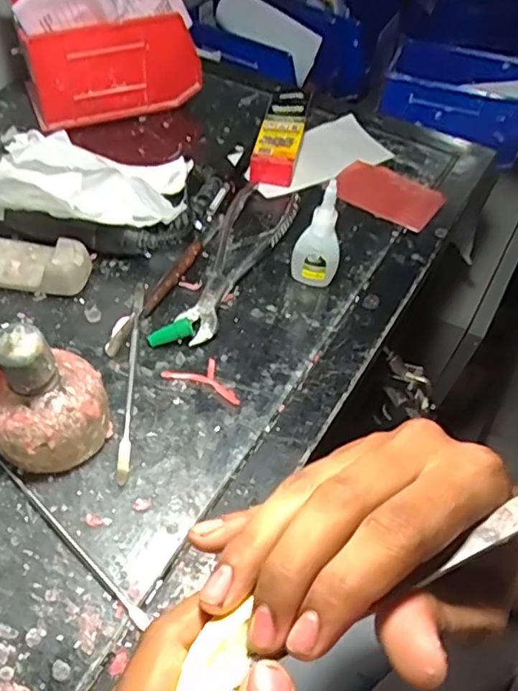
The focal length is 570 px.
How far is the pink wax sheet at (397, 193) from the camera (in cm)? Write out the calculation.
Opposite edges: (340, 172), (434, 217)
Physical span across the view ≈ 9.5 cm
Span in pixels = sqrt((434 - 340)^2 + (217 - 172)^2) = 104 px
Distance from the camera = focal length * physical span / span in pixels = 570 * 9.5 / 104 = 52.1 cm
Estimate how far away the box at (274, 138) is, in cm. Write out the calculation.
Opposite edges: (292, 90), (267, 185)
Physical span across the view ≈ 9.5 cm
Span in pixels = sqrt((292 - 267)^2 + (185 - 90)^2) = 98 px
Distance from the camera = focal length * physical span / span in pixels = 570 * 9.5 / 98 = 55.3 cm
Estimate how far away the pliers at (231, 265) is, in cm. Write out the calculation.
Opposite edges: (294, 194), (188, 345)
Physical span across the view ≈ 15.3 cm
Span in pixels = sqrt((294 - 188)^2 + (345 - 194)^2) = 184 px
Distance from the camera = focal length * physical span / span in pixels = 570 * 15.3 / 184 = 47.4 cm
